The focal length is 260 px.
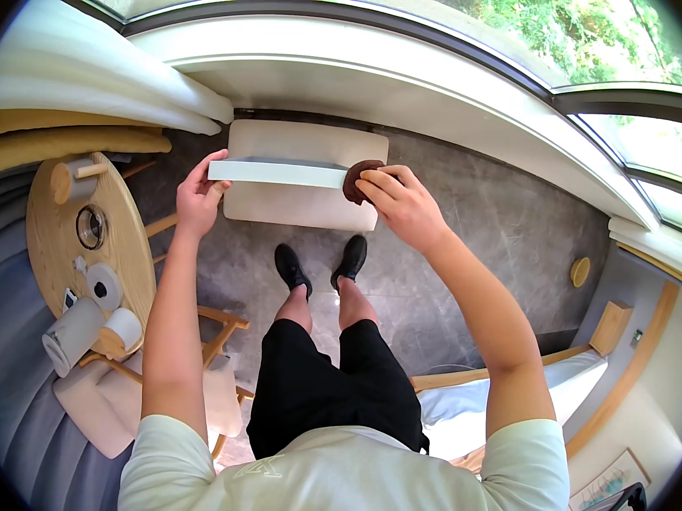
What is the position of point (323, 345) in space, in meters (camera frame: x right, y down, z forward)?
(-0.097, 0.503, 1.398)

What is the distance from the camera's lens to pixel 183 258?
0.357 metres

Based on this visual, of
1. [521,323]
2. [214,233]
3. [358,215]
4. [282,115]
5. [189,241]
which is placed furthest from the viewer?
[214,233]

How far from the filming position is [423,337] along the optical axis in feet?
4.858

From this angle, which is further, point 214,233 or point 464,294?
point 214,233

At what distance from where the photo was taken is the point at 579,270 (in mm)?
1420

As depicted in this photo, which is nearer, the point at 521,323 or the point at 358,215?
the point at 521,323

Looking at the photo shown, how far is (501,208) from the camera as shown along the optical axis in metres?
1.251

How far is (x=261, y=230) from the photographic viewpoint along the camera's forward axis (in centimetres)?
115.2

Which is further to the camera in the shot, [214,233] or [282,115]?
[214,233]

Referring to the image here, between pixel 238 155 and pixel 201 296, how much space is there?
0.916 metres

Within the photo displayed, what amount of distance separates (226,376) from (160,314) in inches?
30.80

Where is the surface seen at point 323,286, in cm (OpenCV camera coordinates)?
(-8.5, 15.1, 126.7)

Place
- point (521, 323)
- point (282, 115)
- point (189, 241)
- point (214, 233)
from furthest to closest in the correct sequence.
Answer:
point (214, 233) → point (282, 115) → point (189, 241) → point (521, 323)

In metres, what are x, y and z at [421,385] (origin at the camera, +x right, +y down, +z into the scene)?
(0.413, 0.665, 1.179)

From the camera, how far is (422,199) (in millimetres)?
354

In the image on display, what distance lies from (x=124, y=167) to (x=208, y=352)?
977 millimetres

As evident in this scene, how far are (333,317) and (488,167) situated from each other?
3.720ft

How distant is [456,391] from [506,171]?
1.196m

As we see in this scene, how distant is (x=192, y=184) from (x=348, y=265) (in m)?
0.866

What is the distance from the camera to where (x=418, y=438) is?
0.508 metres

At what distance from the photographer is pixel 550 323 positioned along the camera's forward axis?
1.646 meters

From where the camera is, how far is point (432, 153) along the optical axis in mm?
1152
